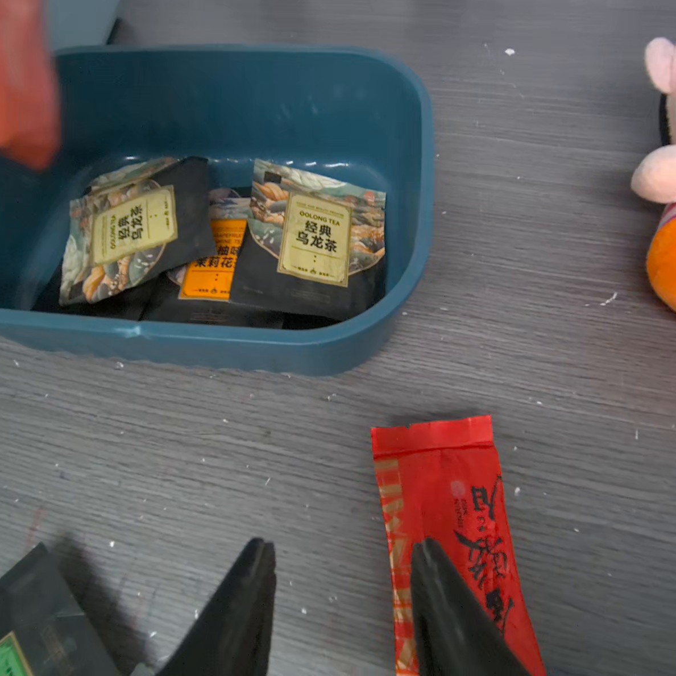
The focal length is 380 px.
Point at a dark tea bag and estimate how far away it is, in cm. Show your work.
Pixel: (317, 239)
Edges: (250, 231), (384, 257)
Size in the image = sqrt((384 - 250)**2 + (257 - 231)**2) = 136 px
Real size ~ 7.1 cm
Depth = focal length * real size / size in the image = 380 * 7.1 / 136 = 19.8 cm
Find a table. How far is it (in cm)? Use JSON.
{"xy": [591, 407], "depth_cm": 18.0}
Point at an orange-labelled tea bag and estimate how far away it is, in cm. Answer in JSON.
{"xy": [216, 259], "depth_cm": 19.8}
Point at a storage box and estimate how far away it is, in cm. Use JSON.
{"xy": [297, 88], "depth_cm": 21.7}
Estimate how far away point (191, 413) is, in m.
0.193
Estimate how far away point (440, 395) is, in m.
0.187
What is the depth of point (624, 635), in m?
0.144
